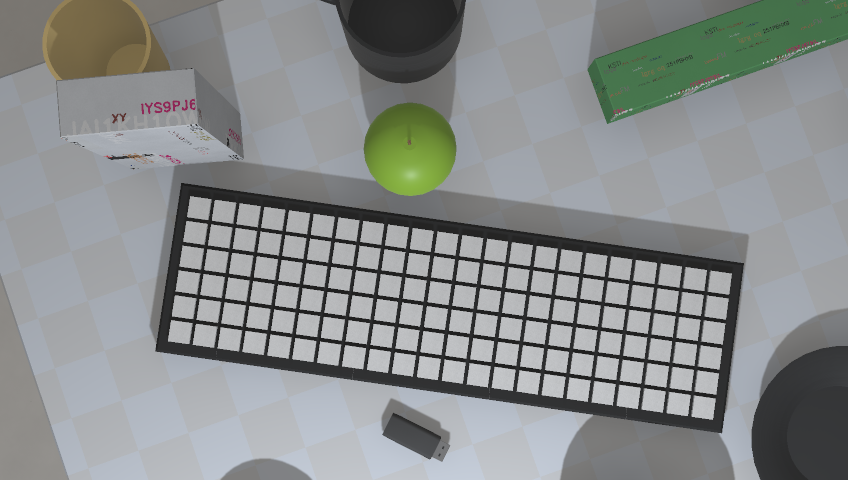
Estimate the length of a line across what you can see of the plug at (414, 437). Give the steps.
Physical size ≈ 4.9 cm
Edge pixels: (388, 424), (446, 453)
Size in pixels = √((446 - 388)² + (453 - 424)²) = 65 px
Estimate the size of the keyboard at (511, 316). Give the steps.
Physical size ≈ 43.2 cm
Edge pixels: (168, 267), (732, 348)
Size in pixels = √((732 - 168)² + (348 - 267)²) = 570 px
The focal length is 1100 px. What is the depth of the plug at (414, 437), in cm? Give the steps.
Distance = focal length × physical size / size in pixels = 1100 × 4.9 / 65 = 82.9 cm
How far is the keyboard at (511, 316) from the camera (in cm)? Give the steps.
Distance = focal length × physical size / size in pixels = 1100 × 43.2 / 570 = 83.4 cm
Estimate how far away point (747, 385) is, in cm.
84.5
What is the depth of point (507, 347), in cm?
83.0
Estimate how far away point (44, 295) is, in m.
0.849
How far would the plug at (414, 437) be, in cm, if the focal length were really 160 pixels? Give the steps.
Distance = focal length × physical size / size in pixels = 160 × 4.9 / 65 = 12.1 cm
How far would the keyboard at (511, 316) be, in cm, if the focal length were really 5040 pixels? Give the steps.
Distance = focal length × physical size / size in pixels = 5040 × 43.2 / 570 = 382.0 cm
